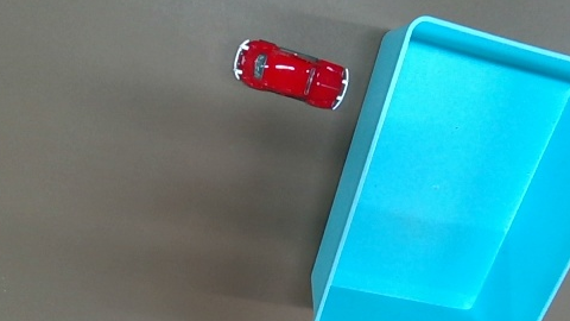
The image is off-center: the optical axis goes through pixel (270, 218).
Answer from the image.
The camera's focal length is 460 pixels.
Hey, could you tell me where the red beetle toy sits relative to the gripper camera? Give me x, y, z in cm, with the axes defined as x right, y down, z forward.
(2.1, -14.1, 44.6)
